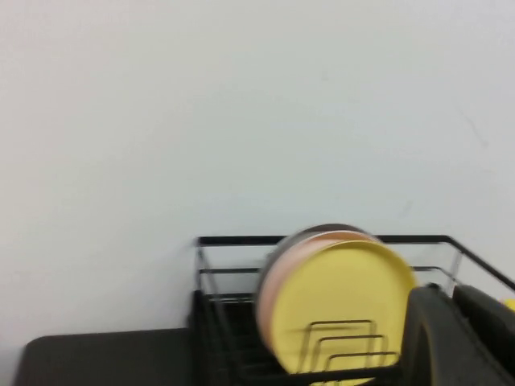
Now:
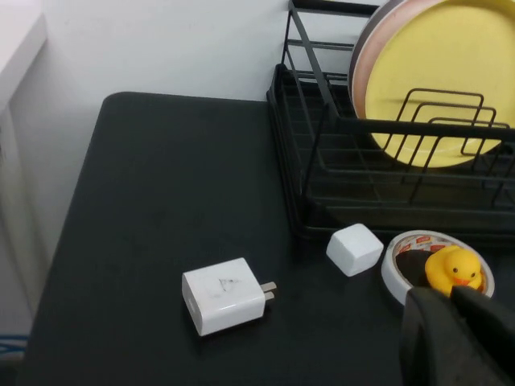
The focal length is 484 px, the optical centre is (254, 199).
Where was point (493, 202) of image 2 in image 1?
out of view
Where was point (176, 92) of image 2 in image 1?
[95, 328]
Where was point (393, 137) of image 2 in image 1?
[301, 367]
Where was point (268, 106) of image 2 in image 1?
[189, 334]
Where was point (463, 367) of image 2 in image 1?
on the gripper
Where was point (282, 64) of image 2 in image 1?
[198, 291]
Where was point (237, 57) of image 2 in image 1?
[155, 291]
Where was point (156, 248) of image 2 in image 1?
out of view
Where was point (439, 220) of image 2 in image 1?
out of view
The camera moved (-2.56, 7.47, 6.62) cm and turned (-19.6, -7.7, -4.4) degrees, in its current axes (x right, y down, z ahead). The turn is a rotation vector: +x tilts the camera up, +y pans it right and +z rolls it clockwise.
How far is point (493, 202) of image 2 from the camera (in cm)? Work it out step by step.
In image 1: out of view, so can't triangulate
Depth ≈ 53.0 cm
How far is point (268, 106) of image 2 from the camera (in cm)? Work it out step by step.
In image 1: (189, 334)
Lens distortion: small
Without the rotation = (189, 334) rotated by (19.6, 7.7, 4.4) degrees = (253, 162)
Disparity in y = 162 − 106 = 56 px
Pixels from centre = 162 − 199 = -37 px
Depth = (focal length × move down − pixels from centre × move ahead) ÷ disparity = (484 × 7.47 − (-37) × 6.62) ÷ 56 = (3615.48 − (-244.94)) ÷ 56 = 3860.42 ÷ 56 = 68.9 cm
